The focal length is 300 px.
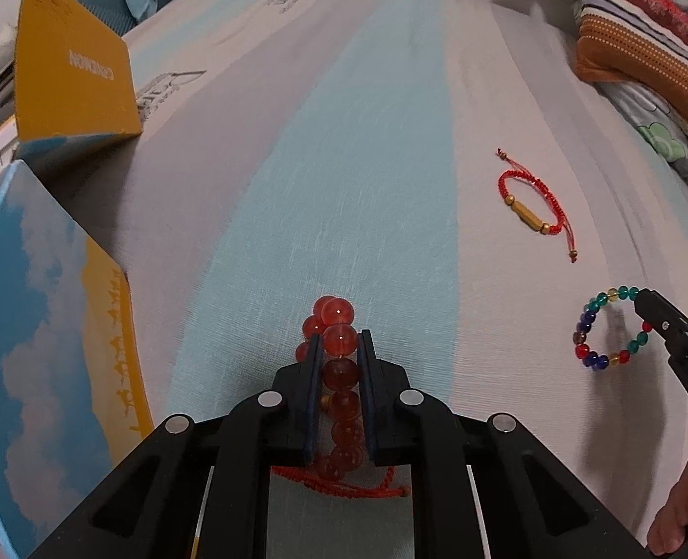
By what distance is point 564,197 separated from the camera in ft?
0.73

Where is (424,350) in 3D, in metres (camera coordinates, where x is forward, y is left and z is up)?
(0.157, -0.044, -0.039)

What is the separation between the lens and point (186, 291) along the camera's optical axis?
167mm

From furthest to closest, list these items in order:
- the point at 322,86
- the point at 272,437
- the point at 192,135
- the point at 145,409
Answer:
the point at 322,86 → the point at 192,135 → the point at 145,409 → the point at 272,437

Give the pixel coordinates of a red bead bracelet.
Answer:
(339, 337)

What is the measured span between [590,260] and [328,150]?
0.788 feet

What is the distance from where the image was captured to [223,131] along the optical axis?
24.1 centimetres

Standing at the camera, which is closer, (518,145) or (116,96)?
(116,96)

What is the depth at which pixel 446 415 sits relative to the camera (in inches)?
2.70

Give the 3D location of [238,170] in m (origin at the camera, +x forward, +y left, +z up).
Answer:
(0.215, 0.083, 0.085)

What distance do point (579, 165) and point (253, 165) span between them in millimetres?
354

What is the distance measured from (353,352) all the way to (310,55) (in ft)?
1.33

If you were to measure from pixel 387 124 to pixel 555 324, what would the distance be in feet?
0.72

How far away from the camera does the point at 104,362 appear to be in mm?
112

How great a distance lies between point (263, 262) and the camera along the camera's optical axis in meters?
0.18

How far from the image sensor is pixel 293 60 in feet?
1.05

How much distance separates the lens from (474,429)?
69mm

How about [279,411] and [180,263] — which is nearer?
[279,411]
